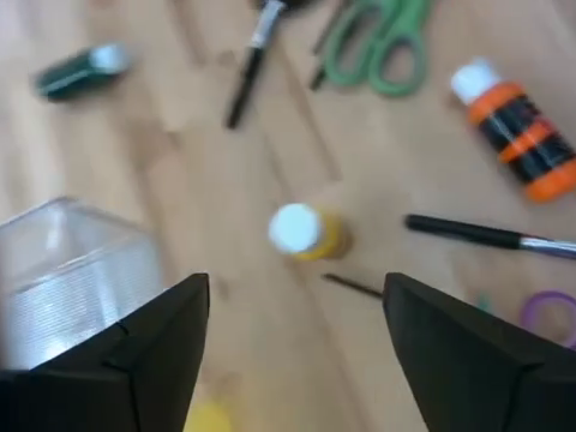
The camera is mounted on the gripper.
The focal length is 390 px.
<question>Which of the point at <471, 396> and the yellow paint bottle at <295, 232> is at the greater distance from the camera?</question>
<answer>yellow paint bottle at <295, 232></answer>
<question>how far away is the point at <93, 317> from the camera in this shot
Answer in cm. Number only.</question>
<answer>35.7</answer>
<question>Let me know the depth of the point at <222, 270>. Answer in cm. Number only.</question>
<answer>32.4</answer>
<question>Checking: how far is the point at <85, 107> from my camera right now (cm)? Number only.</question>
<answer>38.9</answer>
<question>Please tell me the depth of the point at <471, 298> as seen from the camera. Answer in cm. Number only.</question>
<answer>26.8</answer>
